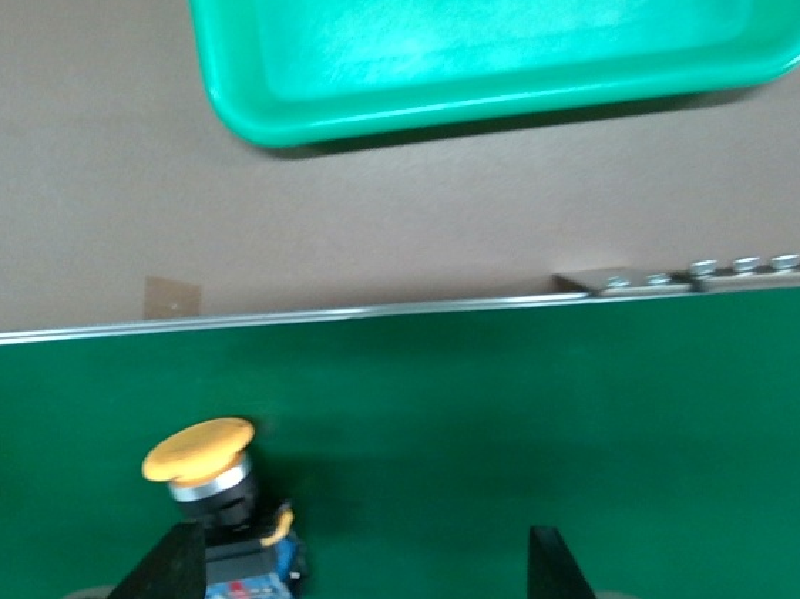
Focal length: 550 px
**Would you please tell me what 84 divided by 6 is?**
It is 14

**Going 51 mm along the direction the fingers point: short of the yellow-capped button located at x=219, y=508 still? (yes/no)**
no

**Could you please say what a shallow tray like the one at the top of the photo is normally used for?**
Holding or carrying items

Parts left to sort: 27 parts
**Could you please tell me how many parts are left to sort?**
There are 27 parts left to sort.

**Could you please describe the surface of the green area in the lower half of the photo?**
It looks plain and smooth, with no printed pattern.

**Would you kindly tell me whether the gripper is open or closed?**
The gripper is open, with a wide gap between its two dark fingers.

